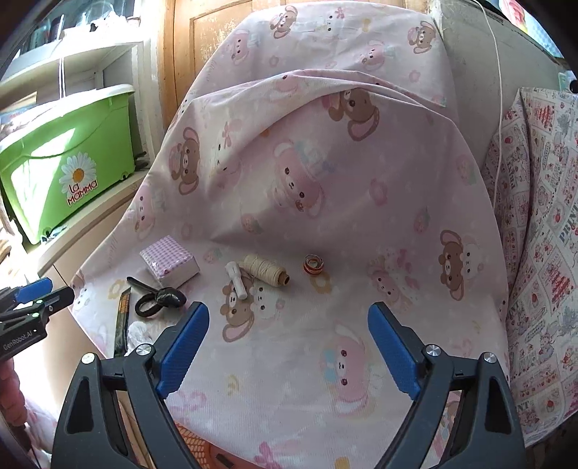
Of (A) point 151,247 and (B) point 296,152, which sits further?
(A) point 151,247

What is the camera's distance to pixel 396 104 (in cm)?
14.8

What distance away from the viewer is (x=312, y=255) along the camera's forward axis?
0.867 feet

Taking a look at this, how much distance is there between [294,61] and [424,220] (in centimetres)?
35.7

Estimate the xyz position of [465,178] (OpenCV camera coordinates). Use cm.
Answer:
(19.4, -7.1, 17.8)

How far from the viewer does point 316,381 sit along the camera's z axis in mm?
156

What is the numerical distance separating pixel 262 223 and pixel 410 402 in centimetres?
24.4

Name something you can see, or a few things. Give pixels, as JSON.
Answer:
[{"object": "thread spool", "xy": [264, 271]}]

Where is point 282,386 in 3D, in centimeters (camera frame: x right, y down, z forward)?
(-0.5, 11.7, 15.3)

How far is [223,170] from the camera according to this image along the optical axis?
0.251 meters

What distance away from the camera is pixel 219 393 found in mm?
145

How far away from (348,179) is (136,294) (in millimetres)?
278

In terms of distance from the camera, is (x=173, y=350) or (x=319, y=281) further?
(x=319, y=281)

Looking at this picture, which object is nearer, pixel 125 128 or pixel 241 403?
pixel 241 403

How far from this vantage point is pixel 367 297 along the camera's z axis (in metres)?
0.226

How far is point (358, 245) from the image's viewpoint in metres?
0.243

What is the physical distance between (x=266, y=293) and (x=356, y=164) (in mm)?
160

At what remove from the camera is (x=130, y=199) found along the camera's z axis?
483mm
